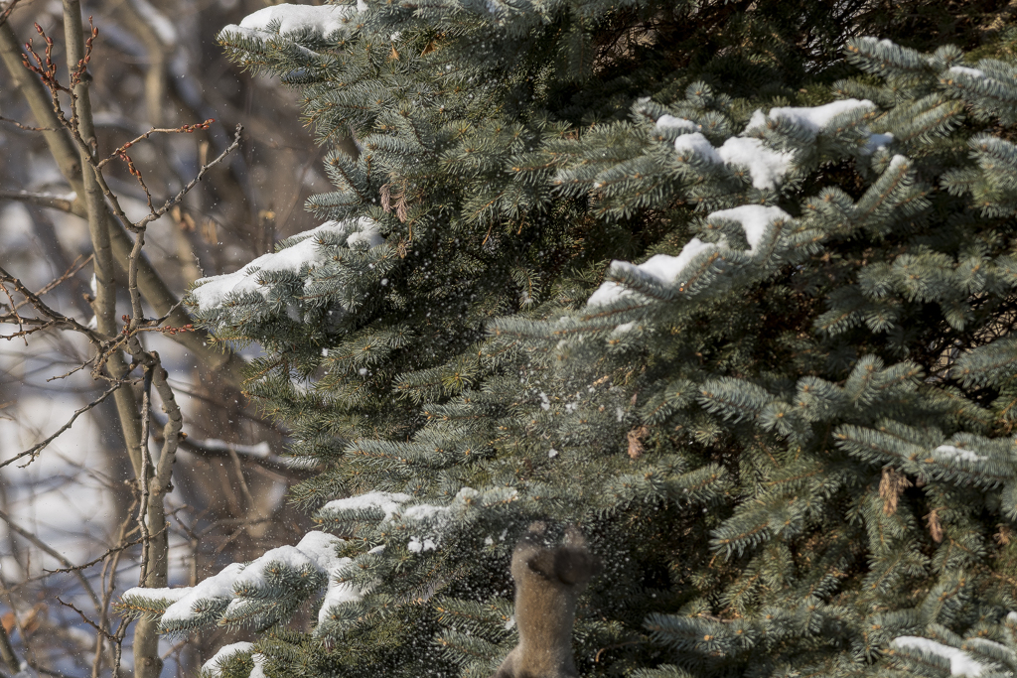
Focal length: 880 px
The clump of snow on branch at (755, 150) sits 81.9 centimeters from the camera.
